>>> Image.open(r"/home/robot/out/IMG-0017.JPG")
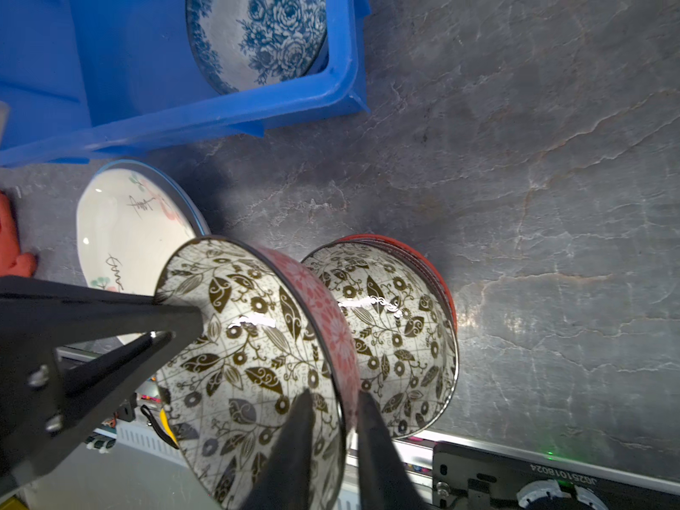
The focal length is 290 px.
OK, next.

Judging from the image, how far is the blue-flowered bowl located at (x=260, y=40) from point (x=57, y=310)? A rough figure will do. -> 23 cm
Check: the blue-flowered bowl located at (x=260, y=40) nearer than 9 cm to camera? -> no
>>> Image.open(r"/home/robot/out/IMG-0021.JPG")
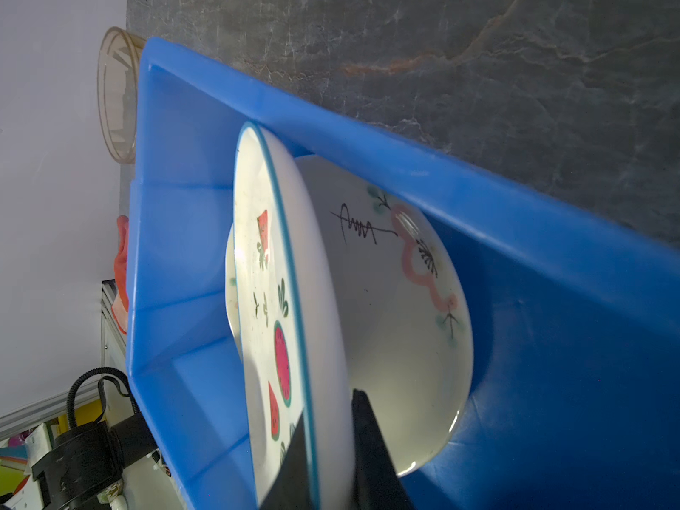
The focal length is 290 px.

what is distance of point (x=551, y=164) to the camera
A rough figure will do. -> 13 cm
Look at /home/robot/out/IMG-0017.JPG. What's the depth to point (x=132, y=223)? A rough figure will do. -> 30 cm
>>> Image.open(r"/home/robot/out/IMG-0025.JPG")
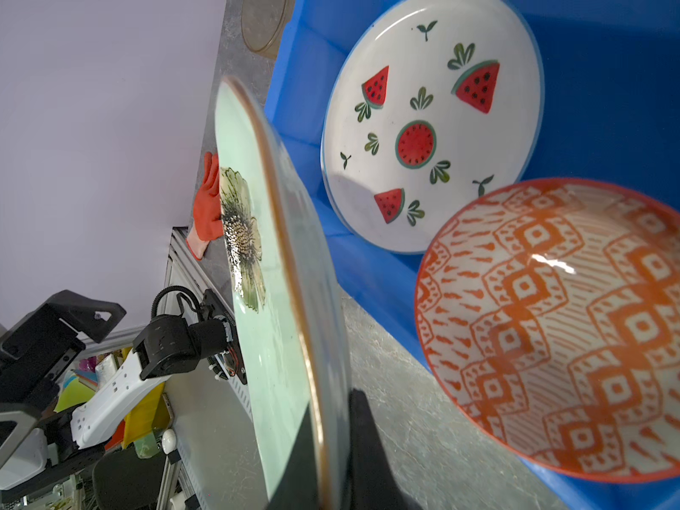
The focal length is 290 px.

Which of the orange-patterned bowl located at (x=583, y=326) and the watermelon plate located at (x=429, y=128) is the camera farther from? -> the watermelon plate
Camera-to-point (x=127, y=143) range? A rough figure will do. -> 56 cm
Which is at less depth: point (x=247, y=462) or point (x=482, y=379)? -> point (x=482, y=379)
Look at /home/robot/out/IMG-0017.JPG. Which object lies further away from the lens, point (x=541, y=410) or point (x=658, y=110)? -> point (x=541, y=410)
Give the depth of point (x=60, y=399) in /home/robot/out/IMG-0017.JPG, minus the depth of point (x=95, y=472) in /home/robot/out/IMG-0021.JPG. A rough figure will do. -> -27 cm
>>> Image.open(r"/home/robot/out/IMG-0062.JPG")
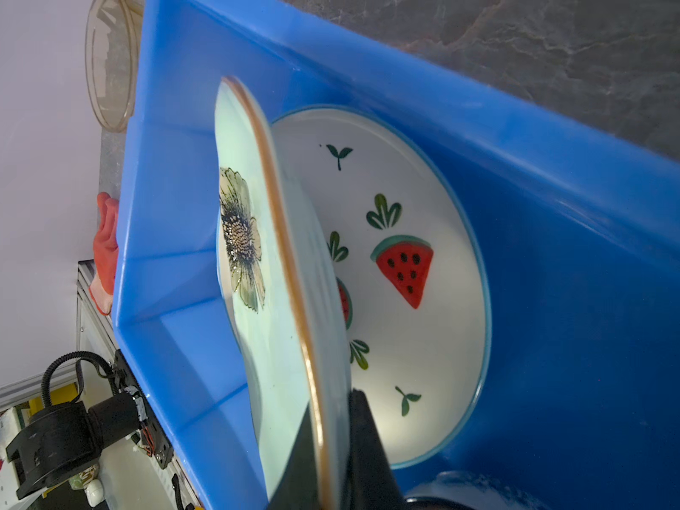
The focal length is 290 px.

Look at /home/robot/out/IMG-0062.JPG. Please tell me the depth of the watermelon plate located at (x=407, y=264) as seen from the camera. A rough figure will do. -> 14 cm
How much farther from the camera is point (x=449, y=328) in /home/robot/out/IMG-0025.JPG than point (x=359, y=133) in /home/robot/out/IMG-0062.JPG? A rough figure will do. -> 4 cm
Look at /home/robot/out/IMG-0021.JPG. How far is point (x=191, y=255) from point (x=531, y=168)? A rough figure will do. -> 23 cm
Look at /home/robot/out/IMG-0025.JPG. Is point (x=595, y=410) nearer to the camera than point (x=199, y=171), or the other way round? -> point (x=595, y=410)
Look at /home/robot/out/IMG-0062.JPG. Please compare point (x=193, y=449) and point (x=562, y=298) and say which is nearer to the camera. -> point (x=562, y=298)
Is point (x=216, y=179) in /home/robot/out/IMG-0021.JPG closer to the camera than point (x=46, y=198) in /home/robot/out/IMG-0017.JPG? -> yes
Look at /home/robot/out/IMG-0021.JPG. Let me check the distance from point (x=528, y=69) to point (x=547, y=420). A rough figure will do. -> 15 cm
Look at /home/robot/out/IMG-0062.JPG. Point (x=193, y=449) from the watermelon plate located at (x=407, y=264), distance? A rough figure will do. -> 18 cm
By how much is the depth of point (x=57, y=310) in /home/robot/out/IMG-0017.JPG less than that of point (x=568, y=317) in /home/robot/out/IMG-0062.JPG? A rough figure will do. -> 3 cm
